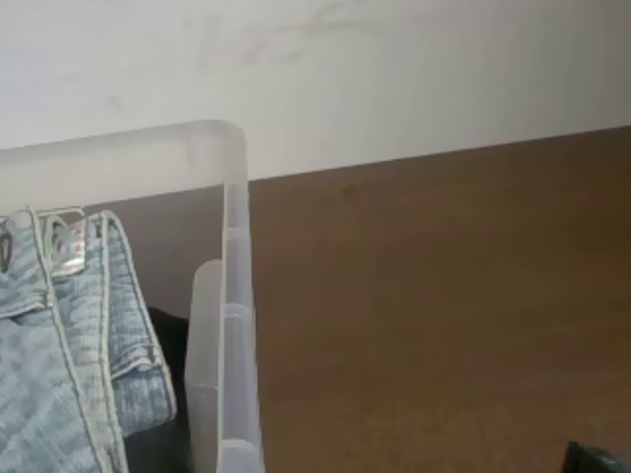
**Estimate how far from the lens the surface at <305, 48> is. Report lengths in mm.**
approx. 578 mm

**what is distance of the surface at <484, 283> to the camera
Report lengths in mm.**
approx. 445 mm

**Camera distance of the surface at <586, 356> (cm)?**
approx. 38 cm

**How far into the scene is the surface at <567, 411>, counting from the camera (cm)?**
approx. 34 cm

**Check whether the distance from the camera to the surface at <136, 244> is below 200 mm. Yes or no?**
no

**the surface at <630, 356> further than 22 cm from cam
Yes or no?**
yes

